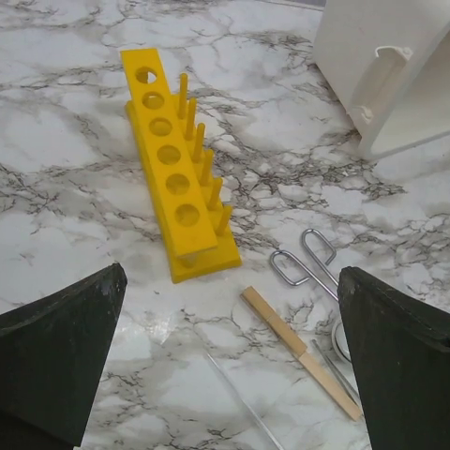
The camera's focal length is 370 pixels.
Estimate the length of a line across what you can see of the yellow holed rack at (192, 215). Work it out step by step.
Actual span ≈ 24.6 cm
Edge pixels: (148, 48), (209, 273)
Apparent span = √((209 − 148)² + (273 − 48)²) = 233 px
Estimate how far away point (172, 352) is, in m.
0.372
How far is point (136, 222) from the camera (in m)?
0.411
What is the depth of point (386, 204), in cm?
49.0
